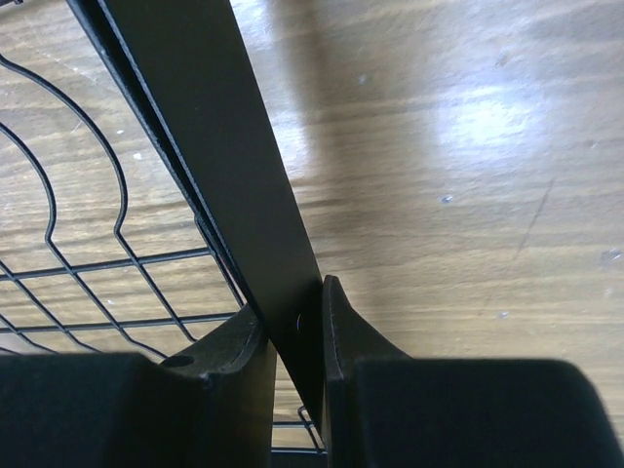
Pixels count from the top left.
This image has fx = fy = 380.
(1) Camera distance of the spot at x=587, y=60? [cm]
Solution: 10.7 cm
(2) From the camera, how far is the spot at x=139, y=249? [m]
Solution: 0.181 m
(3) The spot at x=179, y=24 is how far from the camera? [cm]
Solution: 7.0 cm
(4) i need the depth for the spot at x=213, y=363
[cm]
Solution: 7.1 cm
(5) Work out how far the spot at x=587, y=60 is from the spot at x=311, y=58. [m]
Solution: 0.079 m
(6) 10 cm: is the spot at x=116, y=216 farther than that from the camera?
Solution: yes
